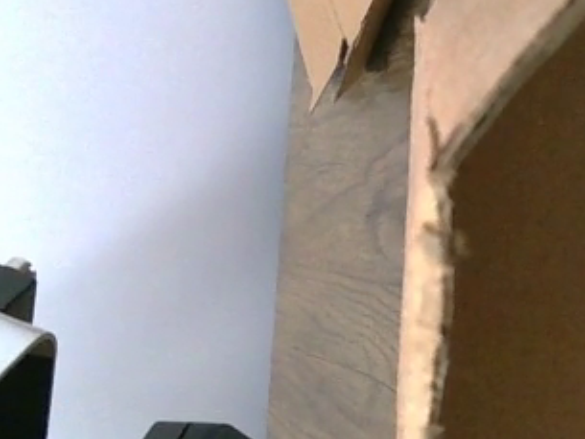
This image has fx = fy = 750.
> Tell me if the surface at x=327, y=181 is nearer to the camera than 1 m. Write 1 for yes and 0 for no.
1
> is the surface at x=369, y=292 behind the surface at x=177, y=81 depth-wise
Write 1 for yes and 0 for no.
0
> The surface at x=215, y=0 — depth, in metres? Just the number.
0.71
